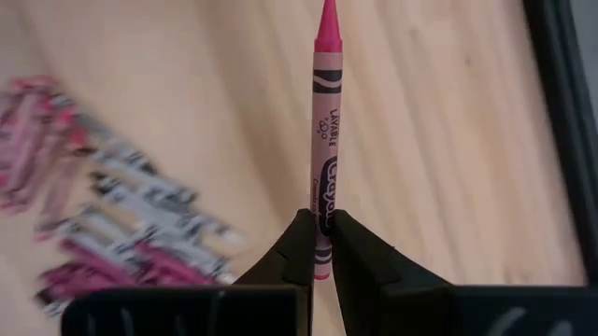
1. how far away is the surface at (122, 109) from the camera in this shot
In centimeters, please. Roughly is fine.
~23 centimeters
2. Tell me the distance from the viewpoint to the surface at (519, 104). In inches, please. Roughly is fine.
~11 inches
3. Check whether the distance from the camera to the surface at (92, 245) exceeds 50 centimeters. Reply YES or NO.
NO
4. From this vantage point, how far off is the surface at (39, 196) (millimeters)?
~231 millimeters
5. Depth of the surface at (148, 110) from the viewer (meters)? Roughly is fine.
~0.24 meters
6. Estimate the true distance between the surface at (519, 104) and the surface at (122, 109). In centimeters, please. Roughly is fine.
~35 centimeters
